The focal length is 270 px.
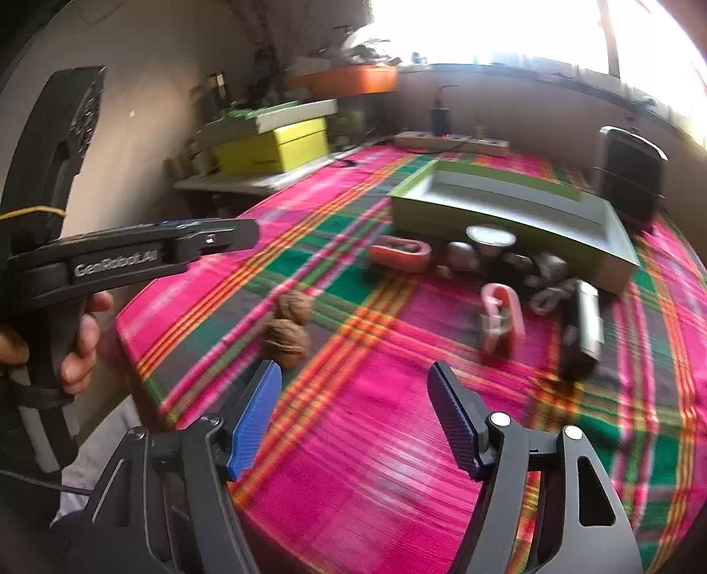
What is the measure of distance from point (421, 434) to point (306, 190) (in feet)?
1.232

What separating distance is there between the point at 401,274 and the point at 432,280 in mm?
25

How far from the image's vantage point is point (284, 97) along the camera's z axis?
0.642 meters

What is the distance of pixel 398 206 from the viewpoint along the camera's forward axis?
0.241 meters

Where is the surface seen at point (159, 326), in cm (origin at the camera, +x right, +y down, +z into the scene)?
(-18.6, 2.9, 21.5)

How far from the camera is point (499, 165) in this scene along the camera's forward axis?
399 millimetres

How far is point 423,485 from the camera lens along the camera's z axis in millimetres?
99

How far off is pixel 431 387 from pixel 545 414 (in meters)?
0.074

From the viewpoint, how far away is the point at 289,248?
270 mm

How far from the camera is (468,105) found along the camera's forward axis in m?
0.526

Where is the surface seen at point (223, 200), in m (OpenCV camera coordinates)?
(-0.442, -0.332, 0.826)

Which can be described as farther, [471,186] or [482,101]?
[482,101]

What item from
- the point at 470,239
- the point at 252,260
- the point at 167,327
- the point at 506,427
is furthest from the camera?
the point at 252,260

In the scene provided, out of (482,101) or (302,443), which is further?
(482,101)

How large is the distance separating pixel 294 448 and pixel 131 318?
0.831ft

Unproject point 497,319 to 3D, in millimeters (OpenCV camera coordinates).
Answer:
(87, 14, 146)

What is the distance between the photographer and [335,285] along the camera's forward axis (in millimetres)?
216

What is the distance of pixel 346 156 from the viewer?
52.2 centimetres

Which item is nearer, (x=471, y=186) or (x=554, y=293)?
(x=554, y=293)

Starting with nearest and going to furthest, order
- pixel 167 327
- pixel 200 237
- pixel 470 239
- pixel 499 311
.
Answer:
pixel 200 237 < pixel 499 311 < pixel 470 239 < pixel 167 327

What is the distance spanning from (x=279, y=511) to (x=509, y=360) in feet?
0.492

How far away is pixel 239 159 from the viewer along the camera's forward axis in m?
0.555

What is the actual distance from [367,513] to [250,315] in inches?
6.45
